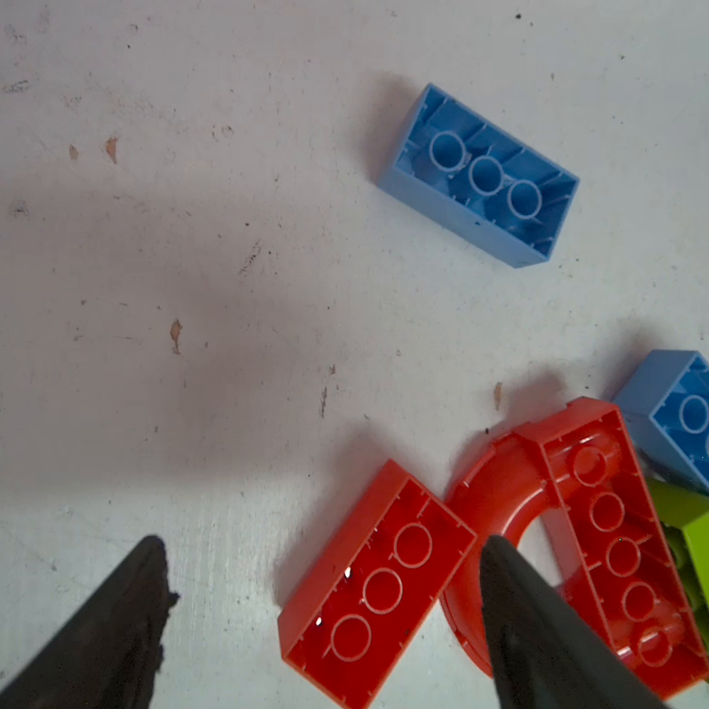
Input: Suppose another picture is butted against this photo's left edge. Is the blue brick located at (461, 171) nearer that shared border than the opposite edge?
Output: No.
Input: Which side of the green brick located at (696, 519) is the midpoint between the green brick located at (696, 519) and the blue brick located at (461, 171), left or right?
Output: Left.
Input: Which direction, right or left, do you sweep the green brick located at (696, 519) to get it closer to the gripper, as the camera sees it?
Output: Left.
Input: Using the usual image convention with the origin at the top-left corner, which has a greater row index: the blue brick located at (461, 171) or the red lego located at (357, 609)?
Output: The red lego.
